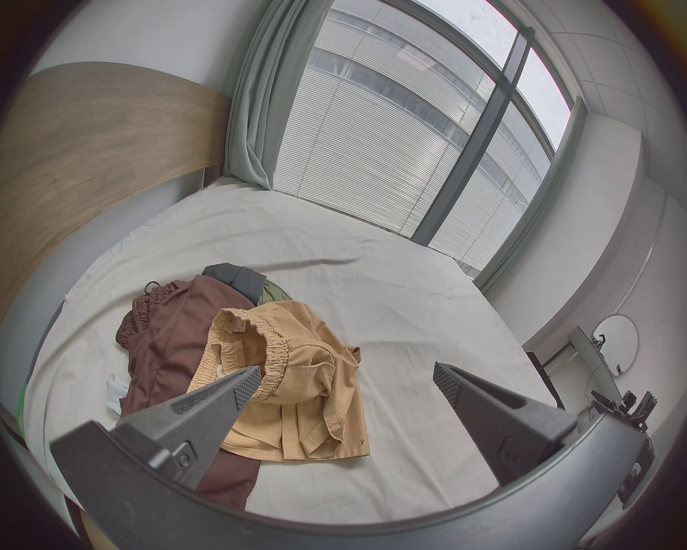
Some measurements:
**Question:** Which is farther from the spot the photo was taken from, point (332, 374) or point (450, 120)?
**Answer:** point (450, 120)

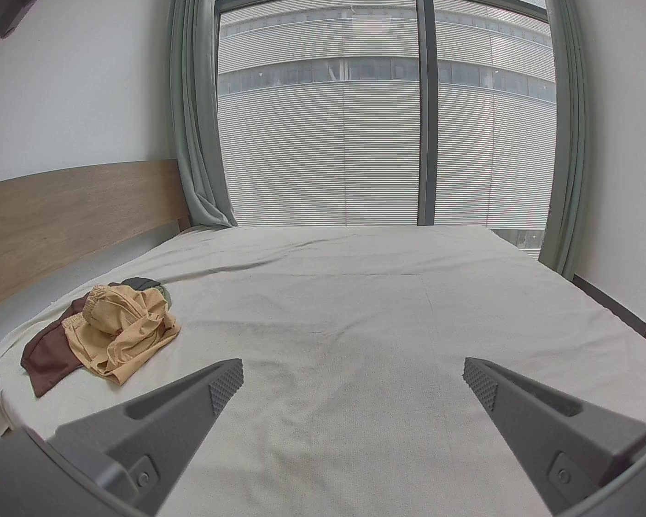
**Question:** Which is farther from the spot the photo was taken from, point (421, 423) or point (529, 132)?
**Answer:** point (529, 132)

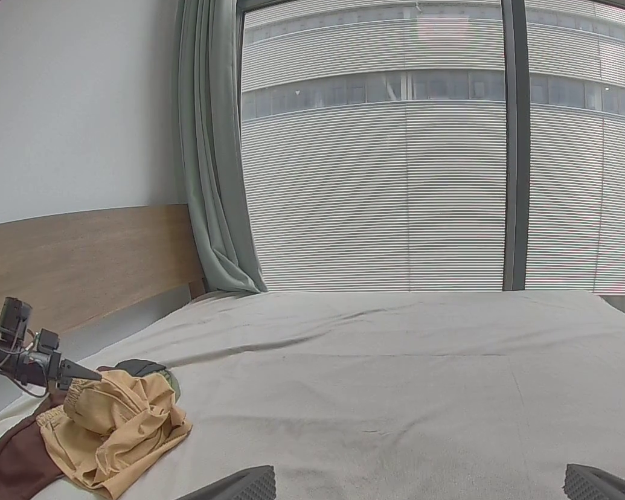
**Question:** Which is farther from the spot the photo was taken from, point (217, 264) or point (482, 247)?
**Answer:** point (217, 264)

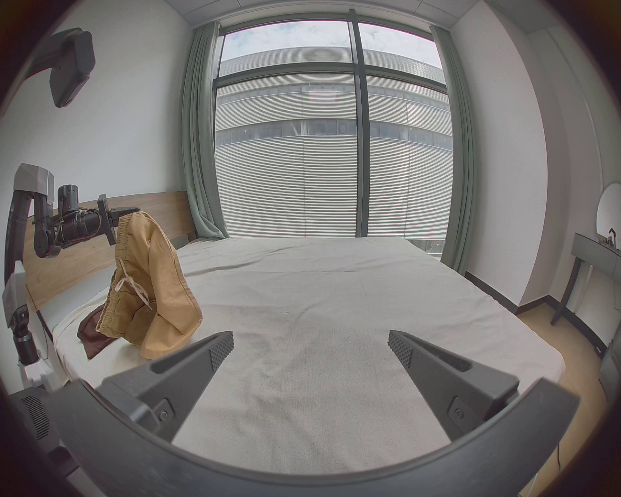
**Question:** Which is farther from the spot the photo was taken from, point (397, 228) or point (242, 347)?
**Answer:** point (397, 228)

